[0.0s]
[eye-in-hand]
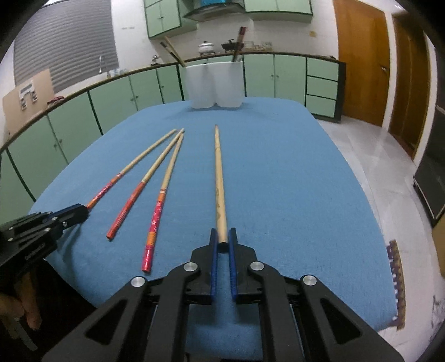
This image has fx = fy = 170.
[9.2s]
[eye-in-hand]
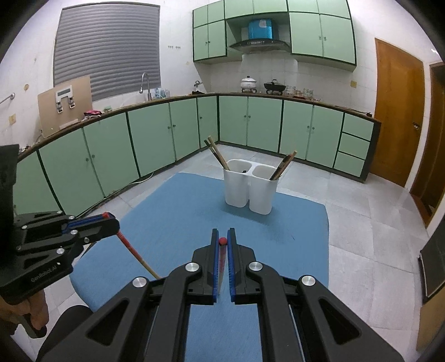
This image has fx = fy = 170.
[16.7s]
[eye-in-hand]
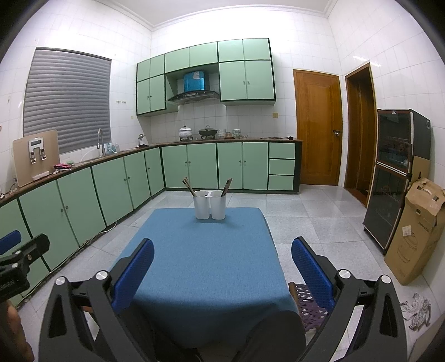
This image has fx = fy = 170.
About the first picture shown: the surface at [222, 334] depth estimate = 0.076 m
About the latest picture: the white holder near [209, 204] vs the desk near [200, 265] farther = the white holder
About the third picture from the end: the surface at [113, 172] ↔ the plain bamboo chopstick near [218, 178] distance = 0.172 m
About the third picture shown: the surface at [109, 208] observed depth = 1.606 m
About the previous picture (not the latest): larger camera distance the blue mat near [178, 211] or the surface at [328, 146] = the surface at [328, 146]
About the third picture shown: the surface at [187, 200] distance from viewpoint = 2.387 m
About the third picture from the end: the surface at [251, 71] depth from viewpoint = 1.656 m
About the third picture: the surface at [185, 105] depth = 2.818 m
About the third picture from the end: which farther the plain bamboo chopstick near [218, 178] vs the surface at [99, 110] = the surface at [99, 110]
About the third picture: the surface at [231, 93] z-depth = 2.190 m
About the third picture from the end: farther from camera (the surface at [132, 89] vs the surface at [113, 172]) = the surface at [132, 89]
